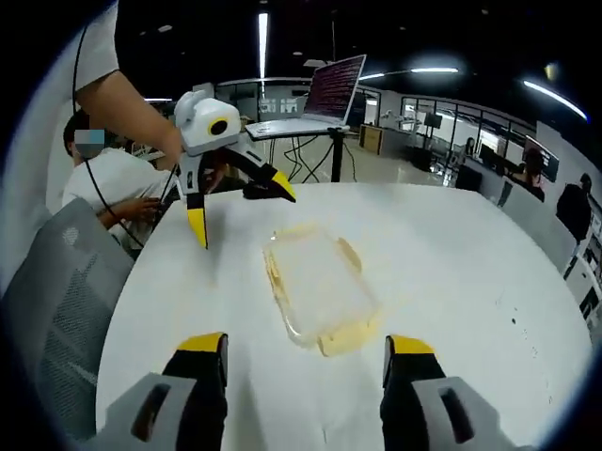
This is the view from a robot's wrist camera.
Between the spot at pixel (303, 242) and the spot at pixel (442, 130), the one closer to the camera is the spot at pixel (303, 242).
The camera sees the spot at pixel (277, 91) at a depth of 13.7 ft.
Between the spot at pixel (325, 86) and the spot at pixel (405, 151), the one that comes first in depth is the spot at pixel (325, 86).
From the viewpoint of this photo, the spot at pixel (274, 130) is 1.5 ft away.
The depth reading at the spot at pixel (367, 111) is 14.7 ft.
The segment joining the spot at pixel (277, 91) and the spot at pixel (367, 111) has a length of 8.4 ft.
